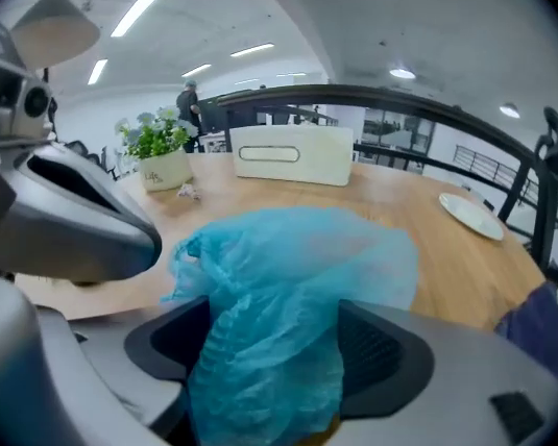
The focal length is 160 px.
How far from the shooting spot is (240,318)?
0.074 m

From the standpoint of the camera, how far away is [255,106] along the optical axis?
25.10 inches

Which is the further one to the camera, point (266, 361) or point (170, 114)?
point (170, 114)

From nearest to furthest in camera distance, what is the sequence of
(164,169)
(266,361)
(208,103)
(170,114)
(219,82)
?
(266,361), (170,114), (164,169), (208,103), (219,82)

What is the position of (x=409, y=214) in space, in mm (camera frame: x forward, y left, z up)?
(195, -193, 13)

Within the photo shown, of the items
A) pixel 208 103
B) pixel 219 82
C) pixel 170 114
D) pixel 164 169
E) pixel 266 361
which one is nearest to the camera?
pixel 266 361

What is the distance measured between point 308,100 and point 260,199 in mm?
575

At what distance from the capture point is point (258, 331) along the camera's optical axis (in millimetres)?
73

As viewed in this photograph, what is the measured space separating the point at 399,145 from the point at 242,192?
6.316m

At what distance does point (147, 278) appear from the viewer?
122 mm

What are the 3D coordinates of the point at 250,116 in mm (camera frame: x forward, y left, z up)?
(691, 139, 534)

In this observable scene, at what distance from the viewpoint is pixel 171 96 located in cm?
367.2

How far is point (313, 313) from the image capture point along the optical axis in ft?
0.219

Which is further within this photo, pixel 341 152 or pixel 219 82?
pixel 219 82

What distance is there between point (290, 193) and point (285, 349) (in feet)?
0.727

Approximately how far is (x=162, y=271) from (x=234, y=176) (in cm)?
25.9

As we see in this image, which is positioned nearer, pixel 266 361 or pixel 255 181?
pixel 266 361

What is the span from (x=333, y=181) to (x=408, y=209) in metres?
0.138

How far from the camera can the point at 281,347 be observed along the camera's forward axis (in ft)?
0.225

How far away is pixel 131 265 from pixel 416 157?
2.883ft

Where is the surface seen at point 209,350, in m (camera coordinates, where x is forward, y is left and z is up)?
(0.069, 0.038, -0.071)

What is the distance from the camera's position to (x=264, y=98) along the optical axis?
0.586 m

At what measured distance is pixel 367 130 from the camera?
4396 mm
